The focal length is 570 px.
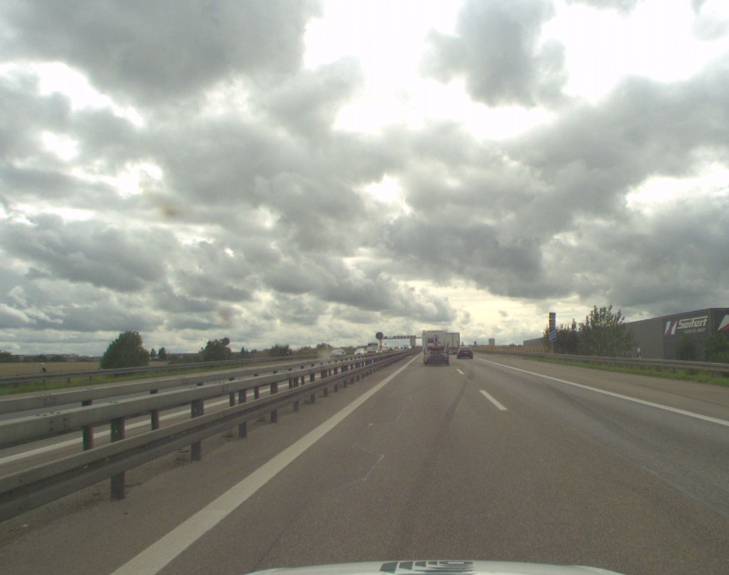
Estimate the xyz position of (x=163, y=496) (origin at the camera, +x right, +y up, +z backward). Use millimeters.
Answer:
(-2071, -2151, -5942)

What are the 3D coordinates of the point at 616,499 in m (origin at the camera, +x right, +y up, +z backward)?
(2.42, -1.99, -5.06)

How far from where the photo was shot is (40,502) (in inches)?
171

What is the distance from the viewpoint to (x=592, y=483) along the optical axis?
5.70m

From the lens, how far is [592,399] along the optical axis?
14.8 meters

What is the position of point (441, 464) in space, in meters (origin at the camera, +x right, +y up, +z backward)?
(1.00, -2.22, -7.00)

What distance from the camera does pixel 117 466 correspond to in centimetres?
547

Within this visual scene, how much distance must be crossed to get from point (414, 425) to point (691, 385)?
44.1 ft

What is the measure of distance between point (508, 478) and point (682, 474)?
1982 millimetres

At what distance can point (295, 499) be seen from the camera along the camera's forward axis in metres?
5.60

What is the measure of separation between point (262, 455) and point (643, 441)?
5.74 m

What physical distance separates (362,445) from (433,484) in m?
2.65

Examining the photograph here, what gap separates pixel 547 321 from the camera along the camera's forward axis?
56053 millimetres

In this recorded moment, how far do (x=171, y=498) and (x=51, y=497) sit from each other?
1.52 metres

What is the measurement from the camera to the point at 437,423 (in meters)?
10.8

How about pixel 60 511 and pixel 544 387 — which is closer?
pixel 60 511

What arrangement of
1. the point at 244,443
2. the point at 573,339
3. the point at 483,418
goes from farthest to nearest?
the point at 573,339 > the point at 483,418 > the point at 244,443

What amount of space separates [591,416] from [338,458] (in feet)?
20.5

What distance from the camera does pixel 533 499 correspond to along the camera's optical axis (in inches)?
203

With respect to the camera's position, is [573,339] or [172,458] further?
[573,339]

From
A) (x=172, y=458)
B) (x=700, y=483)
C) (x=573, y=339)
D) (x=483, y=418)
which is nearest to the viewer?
(x=700, y=483)

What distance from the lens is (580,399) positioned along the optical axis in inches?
583

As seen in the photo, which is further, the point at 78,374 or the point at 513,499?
the point at 78,374
